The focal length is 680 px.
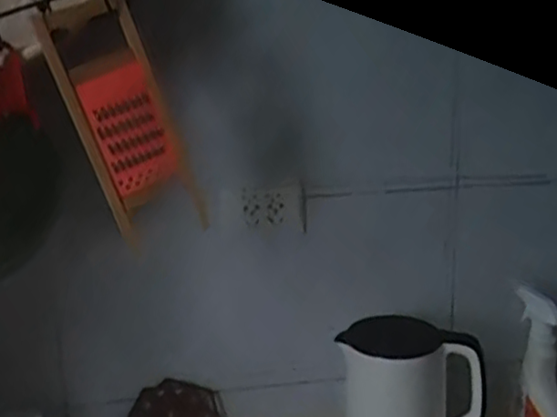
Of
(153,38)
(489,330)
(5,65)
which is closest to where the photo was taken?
(5,65)

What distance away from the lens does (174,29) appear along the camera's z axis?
885 millimetres

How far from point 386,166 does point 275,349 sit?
33.0 centimetres

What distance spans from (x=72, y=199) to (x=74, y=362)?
0.807 ft

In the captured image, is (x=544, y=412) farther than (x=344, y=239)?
No

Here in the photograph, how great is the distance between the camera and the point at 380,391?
0.910 metres

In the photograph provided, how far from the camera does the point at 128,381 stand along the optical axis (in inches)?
39.86

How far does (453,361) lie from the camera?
926mm

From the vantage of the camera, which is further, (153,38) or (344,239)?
(344,239)

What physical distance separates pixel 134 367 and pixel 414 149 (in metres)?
0.515

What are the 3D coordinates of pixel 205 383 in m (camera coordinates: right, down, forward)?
(-0.113, 0.273, 1.063)

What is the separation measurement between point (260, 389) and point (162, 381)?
6.19 inches

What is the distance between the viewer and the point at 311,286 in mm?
1029

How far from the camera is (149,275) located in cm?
98.9

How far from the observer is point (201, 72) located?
0.906 metres

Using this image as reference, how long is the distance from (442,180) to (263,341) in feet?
1.208

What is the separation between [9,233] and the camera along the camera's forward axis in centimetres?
71.7

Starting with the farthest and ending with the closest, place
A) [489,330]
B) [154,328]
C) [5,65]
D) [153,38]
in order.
[489,330] > [154,328] > [153,38] > [5,65]

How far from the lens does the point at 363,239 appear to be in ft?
3.645

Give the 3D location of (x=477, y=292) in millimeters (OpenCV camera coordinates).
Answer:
(315, 134, 1074)

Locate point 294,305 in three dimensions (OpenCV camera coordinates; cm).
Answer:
(2.5, 14.7, 103.4)

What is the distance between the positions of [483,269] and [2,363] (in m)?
0.712

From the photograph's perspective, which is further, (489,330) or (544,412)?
(489,330)
